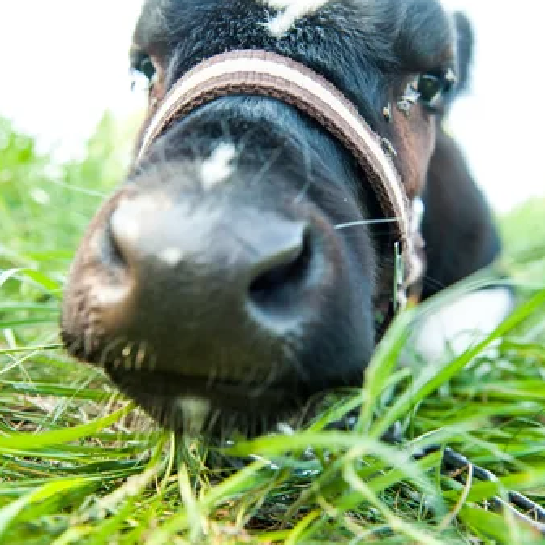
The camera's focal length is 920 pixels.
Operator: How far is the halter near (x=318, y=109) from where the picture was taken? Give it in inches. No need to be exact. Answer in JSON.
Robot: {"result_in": 18}
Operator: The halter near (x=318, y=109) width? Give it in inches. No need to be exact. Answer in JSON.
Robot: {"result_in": 6}
